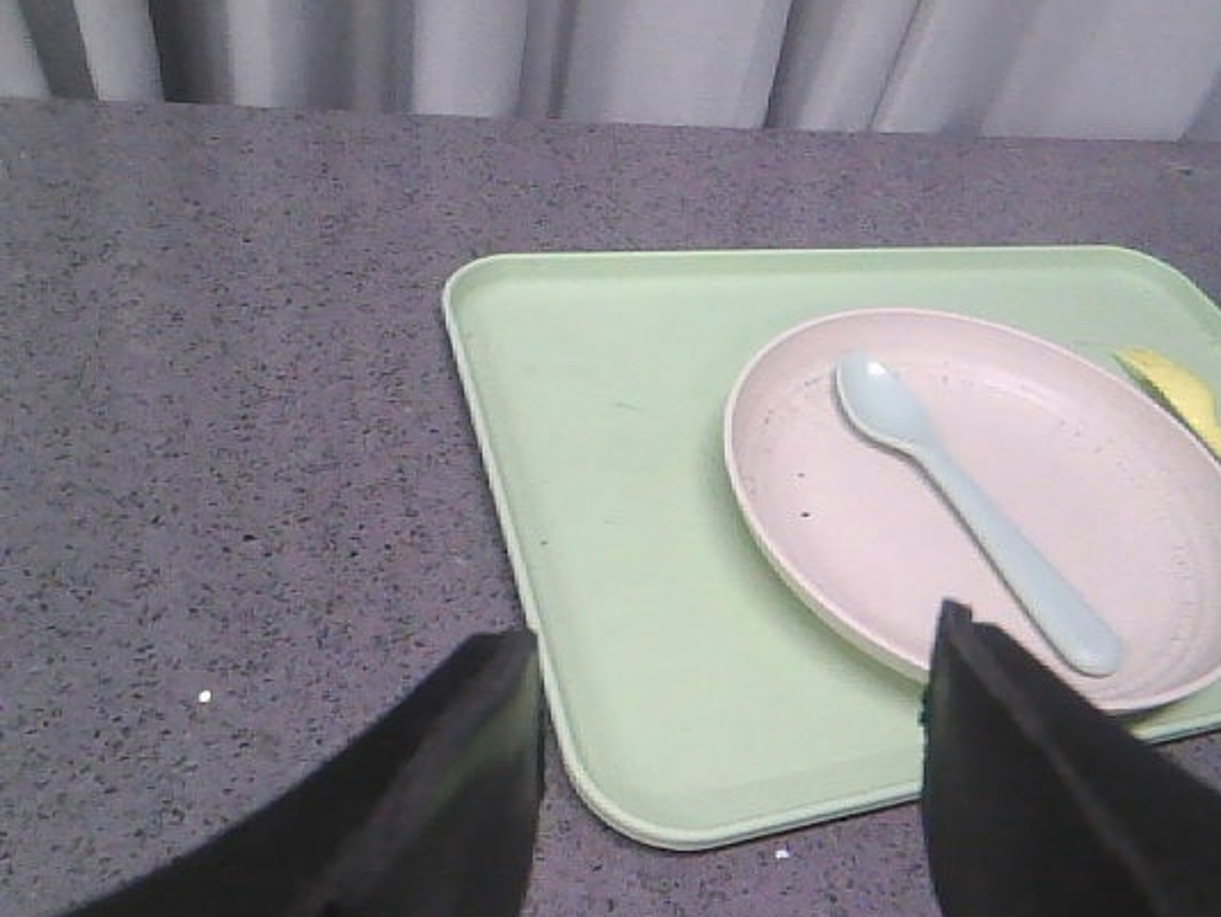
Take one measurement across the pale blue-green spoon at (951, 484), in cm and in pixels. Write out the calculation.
Physical size ≈ 15.9 cm
Endpoints: (839, 360), (1116, 668)
Size in the image = √((1116 − 839)² + (668 − 360)²) = 414 px
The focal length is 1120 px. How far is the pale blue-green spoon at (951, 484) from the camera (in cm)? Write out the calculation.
Distance = focal length × physical size ÷ size in the image = 1120 × 15.9 ÷ 414 = 43.0 cm
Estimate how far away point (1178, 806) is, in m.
0.080
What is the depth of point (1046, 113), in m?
0.732
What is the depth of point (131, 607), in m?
0.324
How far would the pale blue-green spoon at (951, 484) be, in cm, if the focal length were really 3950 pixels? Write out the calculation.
Distance = focal length × physical size ÷ size in the image = 3950 × 15.9 ÷ 414 = 151.7 cm
